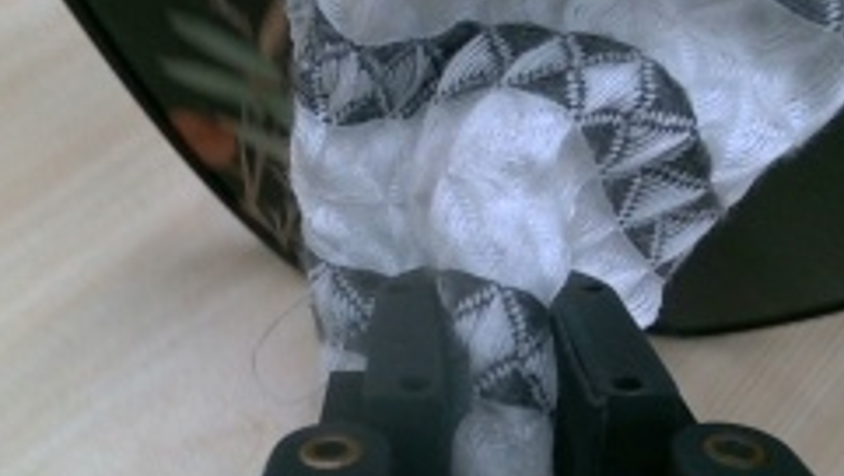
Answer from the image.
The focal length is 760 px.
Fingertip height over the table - 7.5 cm
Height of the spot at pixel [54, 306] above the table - 0.0 cm
